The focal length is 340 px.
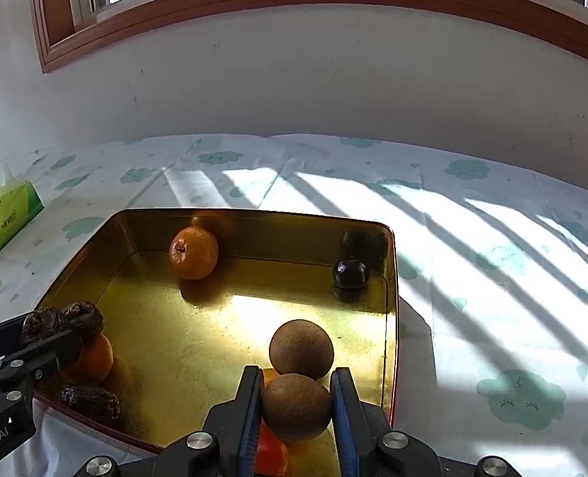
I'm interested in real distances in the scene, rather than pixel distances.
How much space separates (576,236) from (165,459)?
441 mm

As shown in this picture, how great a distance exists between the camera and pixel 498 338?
0.202 m

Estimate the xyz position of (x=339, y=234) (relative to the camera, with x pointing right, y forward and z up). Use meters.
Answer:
(0.033, 0.245, 0.003)

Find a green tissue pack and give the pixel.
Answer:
(0,220)

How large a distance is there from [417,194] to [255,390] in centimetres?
31.8

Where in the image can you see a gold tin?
(389,312)

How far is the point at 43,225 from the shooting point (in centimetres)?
37.6

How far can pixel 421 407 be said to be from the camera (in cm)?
16.9

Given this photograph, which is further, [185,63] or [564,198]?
[185,63]

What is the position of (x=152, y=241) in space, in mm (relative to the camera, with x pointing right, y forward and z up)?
(-129, 287, 0)

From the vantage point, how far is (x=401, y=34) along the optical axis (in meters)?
0.472

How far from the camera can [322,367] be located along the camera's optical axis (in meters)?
0.120

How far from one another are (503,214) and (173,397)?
370 mm

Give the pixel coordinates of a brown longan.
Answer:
[296,407]

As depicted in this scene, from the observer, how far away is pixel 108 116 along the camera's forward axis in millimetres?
721

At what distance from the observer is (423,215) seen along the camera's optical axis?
32.8 centimetres

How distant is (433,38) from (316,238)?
0.455 m

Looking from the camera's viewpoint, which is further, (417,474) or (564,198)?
(564,198)

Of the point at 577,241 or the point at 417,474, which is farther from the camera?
the point at 577,241

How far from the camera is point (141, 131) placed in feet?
2.375
